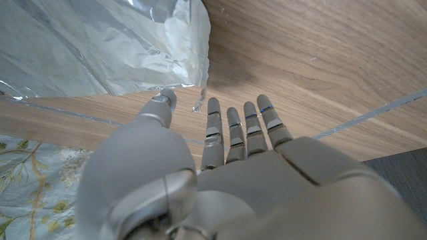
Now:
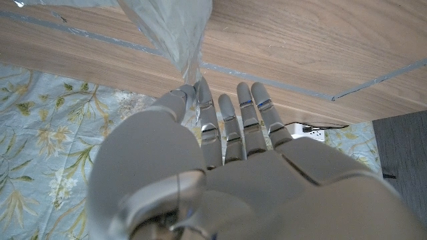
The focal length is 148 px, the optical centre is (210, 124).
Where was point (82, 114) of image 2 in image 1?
[10, 177]
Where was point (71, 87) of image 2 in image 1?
[4, 145]
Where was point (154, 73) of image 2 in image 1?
[104, 134]
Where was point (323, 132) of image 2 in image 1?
hidden
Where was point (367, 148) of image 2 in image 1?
hidden
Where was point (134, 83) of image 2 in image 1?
[84, 141]
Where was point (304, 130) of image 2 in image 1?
hidden
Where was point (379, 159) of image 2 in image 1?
hidden
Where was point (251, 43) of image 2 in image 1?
[187, 119]
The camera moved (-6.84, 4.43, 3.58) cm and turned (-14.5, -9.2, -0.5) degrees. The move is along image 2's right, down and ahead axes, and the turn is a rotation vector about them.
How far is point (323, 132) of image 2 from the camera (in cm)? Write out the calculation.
Same point in image 1: hidden, so can't triangulate
Estimated depth ~ 59.7 cm
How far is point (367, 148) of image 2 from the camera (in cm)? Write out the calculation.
Same point in image 1: hidden, so can't triangulate
Estimated depth ~ 60.2 cm
